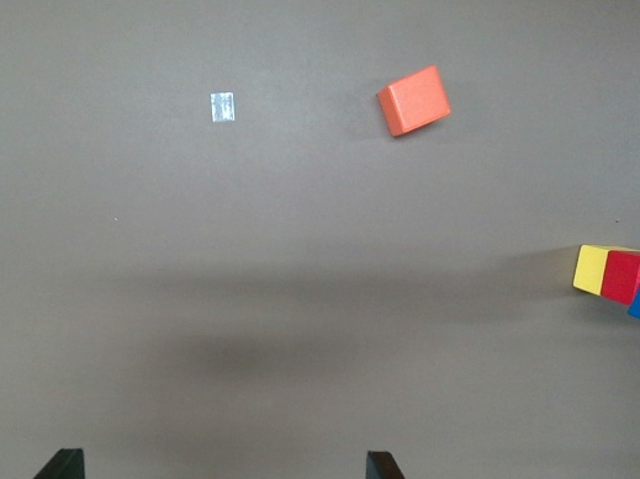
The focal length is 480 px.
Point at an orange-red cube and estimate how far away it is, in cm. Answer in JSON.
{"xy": [412, 100], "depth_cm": 46.2}
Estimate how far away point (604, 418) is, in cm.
57.9
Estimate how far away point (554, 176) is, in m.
0.522
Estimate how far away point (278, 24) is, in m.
0.500
